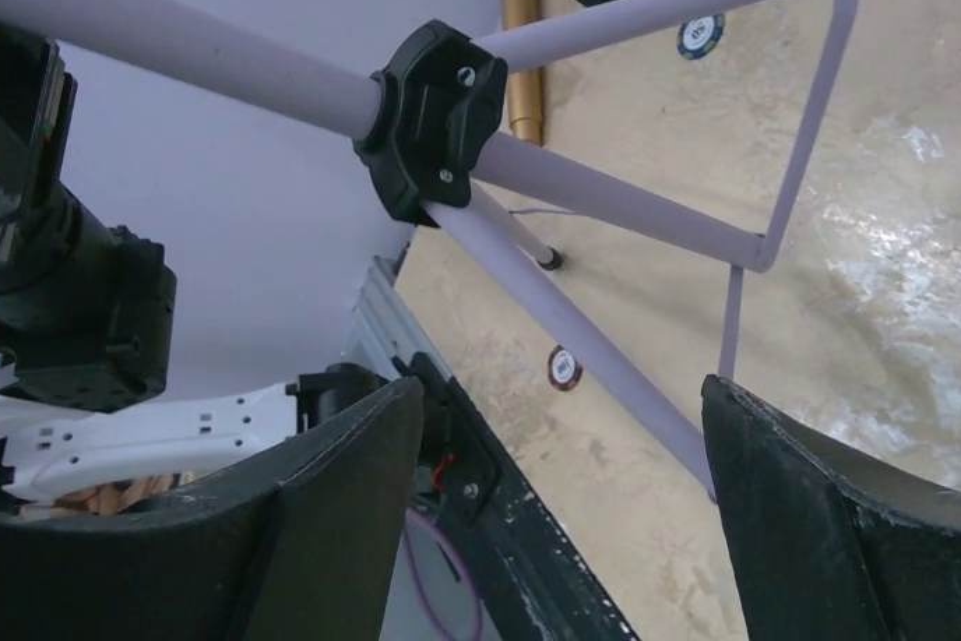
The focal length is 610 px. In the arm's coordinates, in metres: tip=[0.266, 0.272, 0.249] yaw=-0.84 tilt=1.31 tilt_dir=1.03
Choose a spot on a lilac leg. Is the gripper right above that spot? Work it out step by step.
Lilac leg: at (468, 222)
Spot straight below the gripper: (913, 479)
Gap right in the image ≈ -0.037 m
Gap up in the image ≈ 0.069 m
Image right, in the arm's axes = (cos(yaw), sin(yaw)) = (cos(-0.84), sin(-0.84)) = (0.667, -0.745)
Image up, in the arm's axes = (-sin(yaw), cos(yaw)) = (0.745, 0.667)
Move = gap right × image right + gap up × image up = -0.037 × (0.667, -0.745) + 0.069 × (0.745, 0.667) = (0.027, 0.074) m
Goal = tip + move = (0.266, 0.272) + (0.027, 0.074) = (0.293, 0.346) m
Length of the move = √(0.027² + 0.074²) = 0.079 m
Lined up (within 0.02 m)? 0.079 ≥ 0.02, so no
